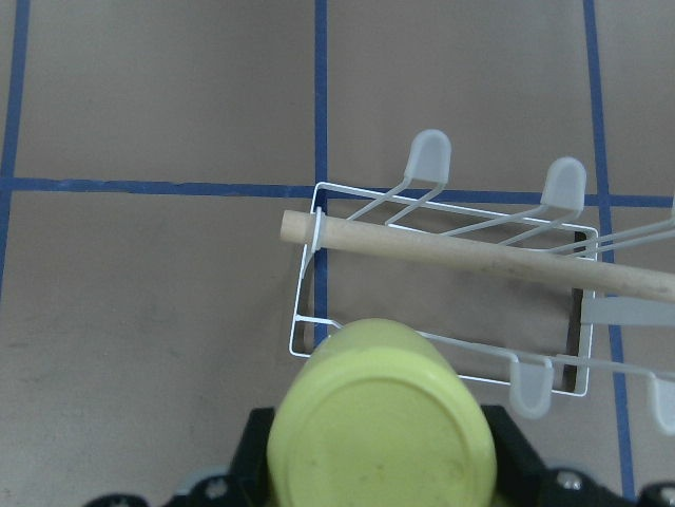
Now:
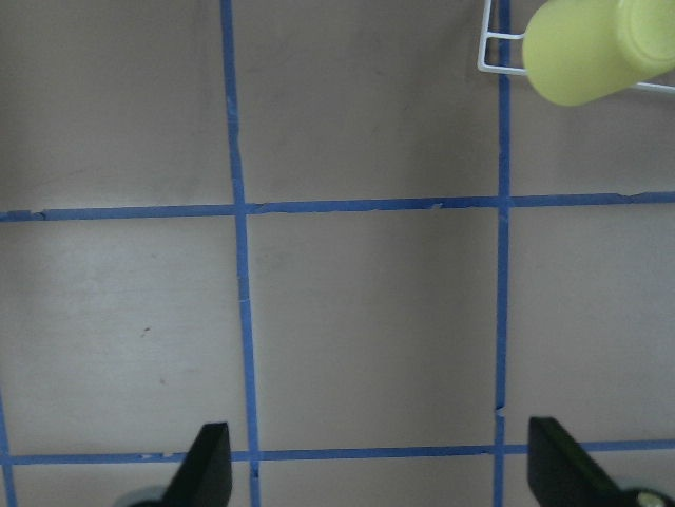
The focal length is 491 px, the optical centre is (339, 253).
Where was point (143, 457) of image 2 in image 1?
out of view
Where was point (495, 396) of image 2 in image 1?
out of view
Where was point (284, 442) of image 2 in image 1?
out of view
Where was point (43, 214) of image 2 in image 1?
out of view
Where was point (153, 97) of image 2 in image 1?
out of view
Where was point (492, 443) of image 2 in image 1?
out of view
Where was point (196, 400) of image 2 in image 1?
out of view
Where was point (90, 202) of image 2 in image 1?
out of view
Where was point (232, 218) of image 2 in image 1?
out of view
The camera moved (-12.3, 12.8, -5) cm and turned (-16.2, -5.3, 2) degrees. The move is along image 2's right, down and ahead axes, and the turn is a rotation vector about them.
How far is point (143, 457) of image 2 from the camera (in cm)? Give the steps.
In image 1: out of view, so can't triangulate
Estimated depth ≈ 47.9 cm
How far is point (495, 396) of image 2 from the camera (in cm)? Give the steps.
In image 1: out of view, so can't triangulate
Estimated depth ≈ 46.8 cm
